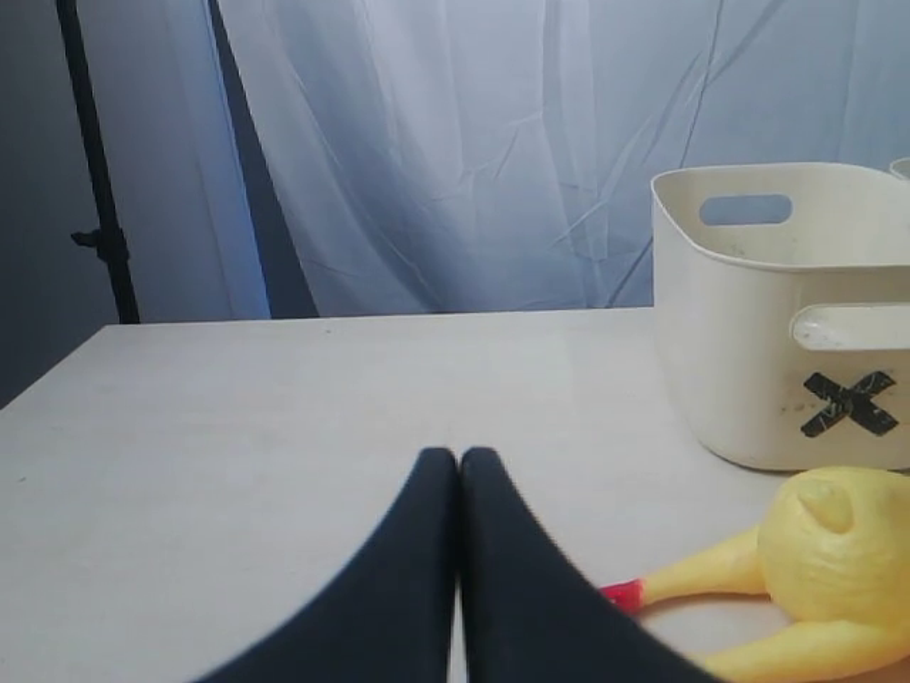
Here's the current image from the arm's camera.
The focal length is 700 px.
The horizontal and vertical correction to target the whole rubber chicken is 16.2 centimeters to the right and 13.3 centimeters down.
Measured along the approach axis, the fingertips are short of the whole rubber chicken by 15.1 centimeters.
